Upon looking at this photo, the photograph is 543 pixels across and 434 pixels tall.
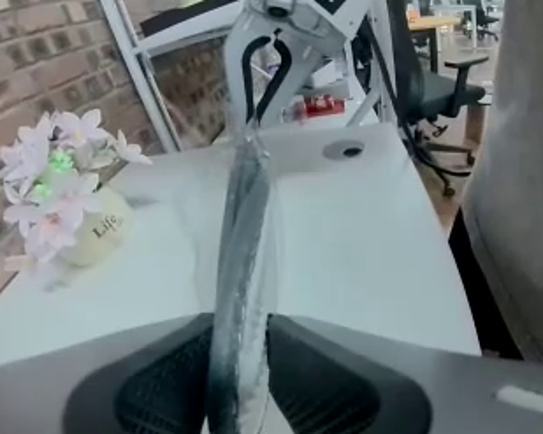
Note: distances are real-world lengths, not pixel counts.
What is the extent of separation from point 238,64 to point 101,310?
30.6cm

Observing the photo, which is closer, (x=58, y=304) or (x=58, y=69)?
(x=58, y=304)

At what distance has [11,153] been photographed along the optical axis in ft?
0.751

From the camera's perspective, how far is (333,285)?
0.236 meters

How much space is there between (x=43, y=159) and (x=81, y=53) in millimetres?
405

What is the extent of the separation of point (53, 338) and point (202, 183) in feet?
1.005

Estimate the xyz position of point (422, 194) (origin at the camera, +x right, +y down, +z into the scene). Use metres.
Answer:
(0.178, -0.023, 0.294)

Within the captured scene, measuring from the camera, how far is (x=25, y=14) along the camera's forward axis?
28.4 centimetres

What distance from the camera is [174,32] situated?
481 mm

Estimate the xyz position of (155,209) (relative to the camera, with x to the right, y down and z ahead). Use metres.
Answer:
(-0.183, -0.009, 0.393)

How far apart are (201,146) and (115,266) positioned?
0.723 meters

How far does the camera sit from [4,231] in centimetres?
31.1

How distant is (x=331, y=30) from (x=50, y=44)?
0.550 m

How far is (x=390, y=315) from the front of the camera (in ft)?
0.662

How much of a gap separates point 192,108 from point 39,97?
58.2 centimetres

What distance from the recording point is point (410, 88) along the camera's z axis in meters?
1.016

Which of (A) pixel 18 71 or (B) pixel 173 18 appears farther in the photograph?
(B) pixel 173 18

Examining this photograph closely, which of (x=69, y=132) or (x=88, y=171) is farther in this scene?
(x=88, y=171)

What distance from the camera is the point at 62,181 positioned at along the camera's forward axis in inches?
9.09

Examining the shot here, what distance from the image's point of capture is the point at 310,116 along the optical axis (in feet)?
2.955

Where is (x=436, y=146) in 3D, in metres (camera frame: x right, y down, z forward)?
(1.014, -0.401, 1.467)

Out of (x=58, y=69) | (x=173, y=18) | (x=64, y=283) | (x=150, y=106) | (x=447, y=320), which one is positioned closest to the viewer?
(x=447, y=320)

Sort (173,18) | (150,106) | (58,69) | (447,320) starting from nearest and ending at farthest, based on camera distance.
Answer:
(447,320) → (58,69) → (173,18) → (150,106)
